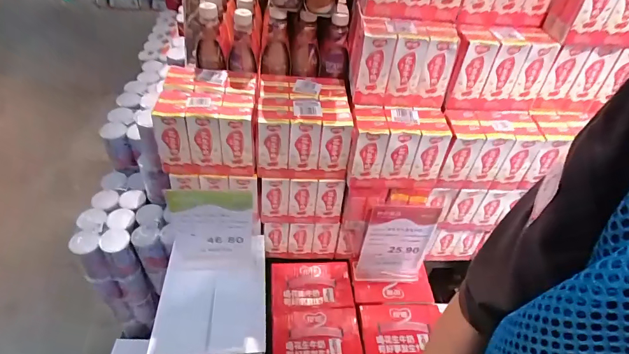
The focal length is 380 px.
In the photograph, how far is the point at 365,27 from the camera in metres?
0.643

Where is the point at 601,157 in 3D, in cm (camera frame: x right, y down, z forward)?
(17.8, -1.2, 23.9)

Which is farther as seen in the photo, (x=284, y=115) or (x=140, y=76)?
(x=140, y=76)

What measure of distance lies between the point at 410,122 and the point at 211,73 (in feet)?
1.229

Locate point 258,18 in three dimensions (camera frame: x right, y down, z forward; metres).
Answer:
(-0.120, -0.341, 0.827)

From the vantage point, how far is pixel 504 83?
69.6 centimetres

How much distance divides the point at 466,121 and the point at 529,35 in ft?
0.584

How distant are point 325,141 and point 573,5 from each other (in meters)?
0.454

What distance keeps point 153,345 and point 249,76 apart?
1.683ft

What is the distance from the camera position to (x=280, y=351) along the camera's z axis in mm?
770

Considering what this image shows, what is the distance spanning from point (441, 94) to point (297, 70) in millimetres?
285

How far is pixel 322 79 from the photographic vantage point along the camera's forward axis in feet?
2.457

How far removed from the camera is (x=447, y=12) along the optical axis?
66.9 cm

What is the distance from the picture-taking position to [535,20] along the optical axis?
694 millimetres

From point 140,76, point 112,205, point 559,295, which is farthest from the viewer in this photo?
point 140,76

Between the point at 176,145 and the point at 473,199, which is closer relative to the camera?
the point at 176,145

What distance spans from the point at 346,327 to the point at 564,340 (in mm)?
631

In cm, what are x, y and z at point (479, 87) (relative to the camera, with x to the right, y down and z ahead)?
(29.9, -16.2, 69.6)

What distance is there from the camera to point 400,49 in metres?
0.632

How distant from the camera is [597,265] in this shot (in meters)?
0.211

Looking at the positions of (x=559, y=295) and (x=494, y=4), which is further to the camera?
(x=494, y=4)

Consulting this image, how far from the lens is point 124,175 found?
1040 millimetres

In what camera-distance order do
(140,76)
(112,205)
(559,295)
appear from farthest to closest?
(140,76), (112,205), (559,295)
